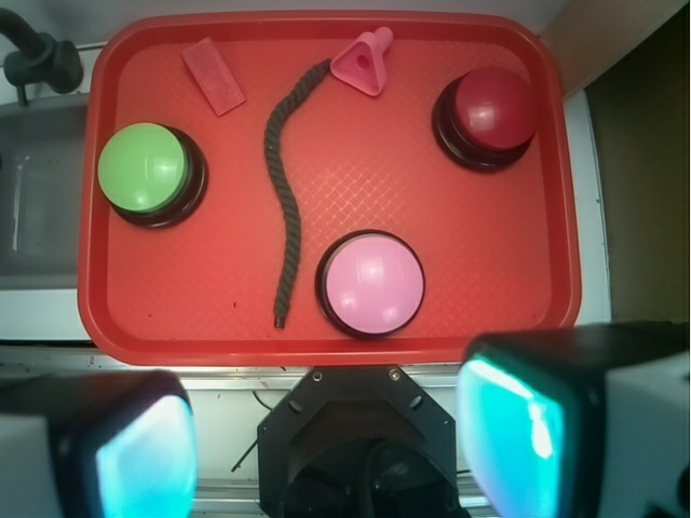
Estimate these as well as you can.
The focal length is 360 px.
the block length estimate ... 66 millimeters.
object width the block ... 30 millimeters.
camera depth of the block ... 302 millimeters.
